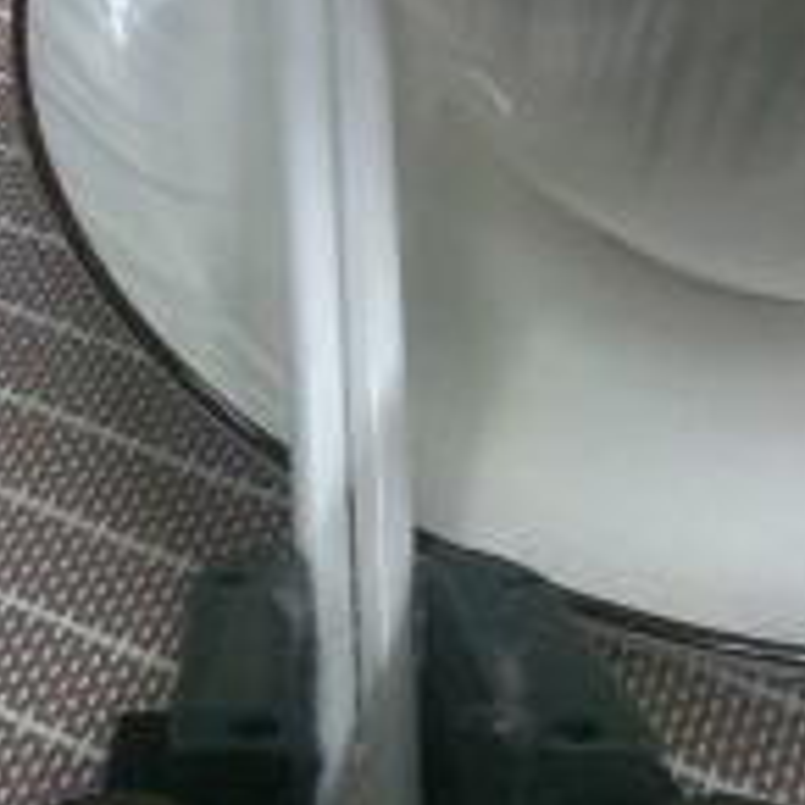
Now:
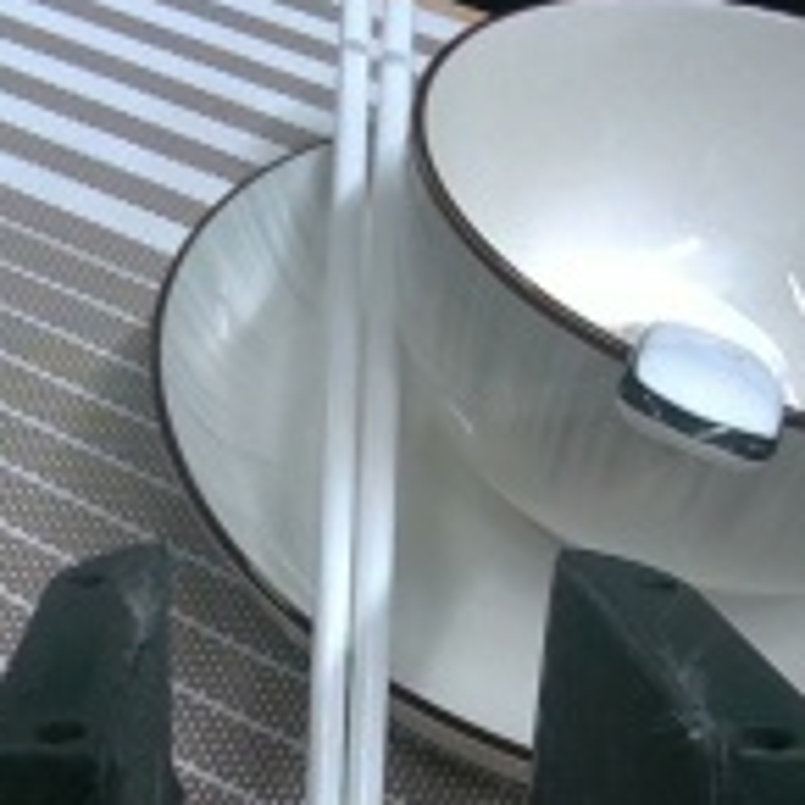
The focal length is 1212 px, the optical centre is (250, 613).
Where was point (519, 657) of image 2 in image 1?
[603, 443]
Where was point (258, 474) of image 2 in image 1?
[199, 221]
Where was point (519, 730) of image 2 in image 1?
[613, 554]
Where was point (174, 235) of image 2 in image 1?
out of view
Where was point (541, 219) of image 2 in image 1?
out of view
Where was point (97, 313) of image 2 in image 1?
out of view
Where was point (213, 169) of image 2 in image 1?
out of view
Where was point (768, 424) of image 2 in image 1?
out of view
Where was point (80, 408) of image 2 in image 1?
out of view
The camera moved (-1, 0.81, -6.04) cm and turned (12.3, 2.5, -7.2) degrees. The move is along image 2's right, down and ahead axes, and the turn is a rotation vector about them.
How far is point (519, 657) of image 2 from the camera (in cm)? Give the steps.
In image 1: (603, 443)
Lens distortion: small
Without the rotation = (603, 443) rotated by (-12.3, -2.5, 7.2) degrees = (547, 746)
Disparity in y = 746 - 657 = 89 px
Pixels from centre = 746 - 613 = 133 px
Depth = (focal length * move down - pixels from centre * move ahead) / disparity = (1212 * 0.81 - 133 * (-6.04)) / 89 = (981.72 - (-803.32)) / 89 = 1785.04 / 89 = 20.1 cm
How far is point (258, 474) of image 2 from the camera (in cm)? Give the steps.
In image 1: (199, 221)
Lens distortion: small
Without the rotation = (199, 221) rotated by (-12.3, -2.5, 7.2) degrees = (181, 486)
Disparity in x = 181 - 258 = -77 px
Pixels from centre = 181 - 250 = -69 px
Depth = (focal length * move right - pixels from centre * move ahead) / disparity = (1212 * (-1) - (-69) * (-6.04)) / (-77) = (-1212 - 416.76) / (-77) = -1628.76 / (-77) = 21.2 cm
